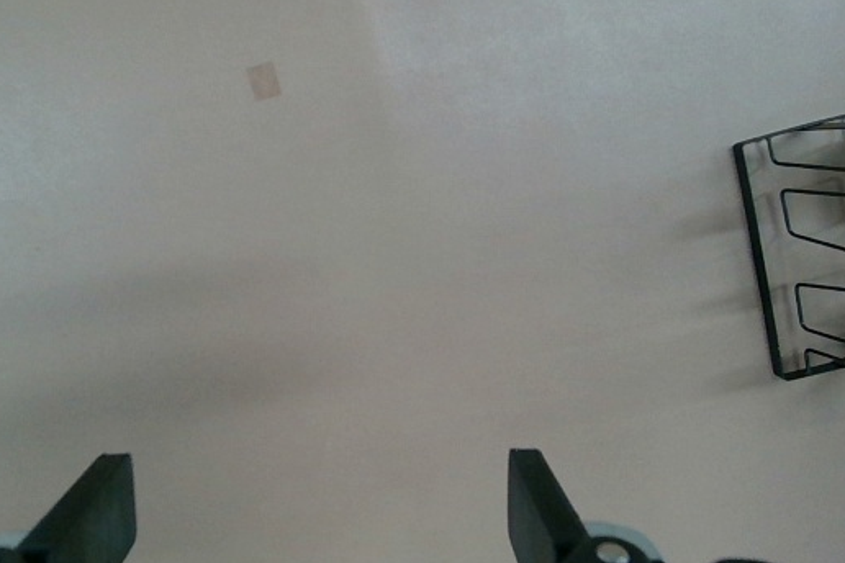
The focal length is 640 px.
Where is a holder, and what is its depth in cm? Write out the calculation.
Pixel: (813, 252)
Edge pixels: (807, 123), (807, 375)
Apparent span = 375 - 123 = 252 px
Actual span ≈ 23.3 cm
Distance = focal length * actual span / apparent span = 640 * 23.3 / 252 = 59.2 cm
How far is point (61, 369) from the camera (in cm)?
57.9
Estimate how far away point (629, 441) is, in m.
0.596
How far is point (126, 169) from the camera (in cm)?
55.8
